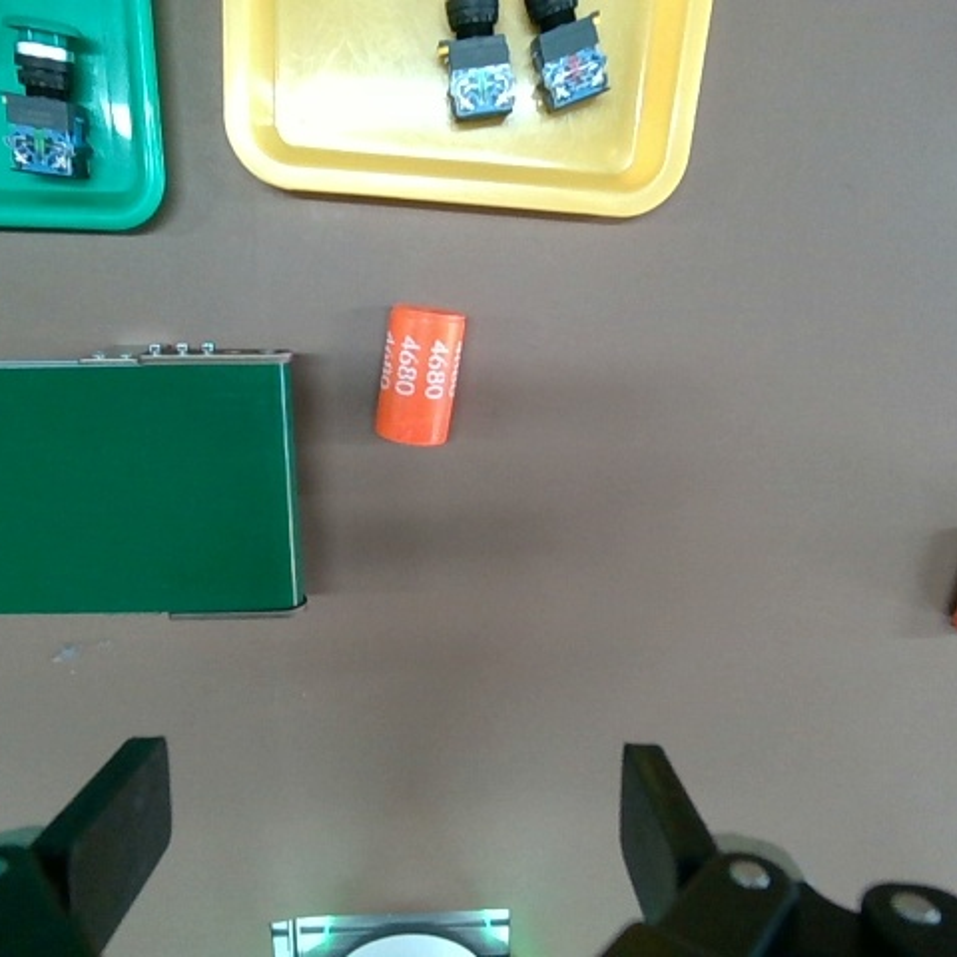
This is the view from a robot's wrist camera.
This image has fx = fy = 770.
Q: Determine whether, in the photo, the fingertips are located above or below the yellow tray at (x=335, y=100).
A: Below
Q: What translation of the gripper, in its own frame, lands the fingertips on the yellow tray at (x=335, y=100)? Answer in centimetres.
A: Left 5.5 cm, then up 24.9 cm, then forward 31.8 cm
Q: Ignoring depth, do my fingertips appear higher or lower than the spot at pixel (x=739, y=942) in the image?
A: Higher
